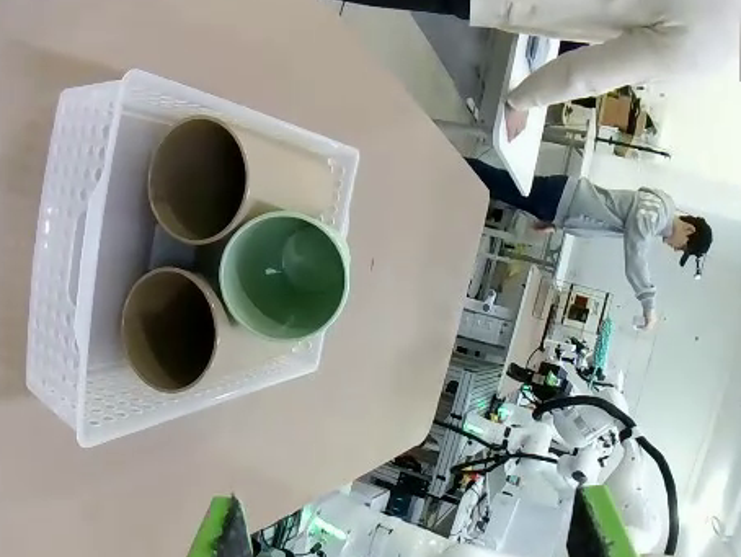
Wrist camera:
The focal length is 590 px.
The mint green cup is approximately 3 inches in width.
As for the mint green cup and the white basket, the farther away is the mint green cup.
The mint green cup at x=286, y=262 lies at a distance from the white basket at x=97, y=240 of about 6 inches.
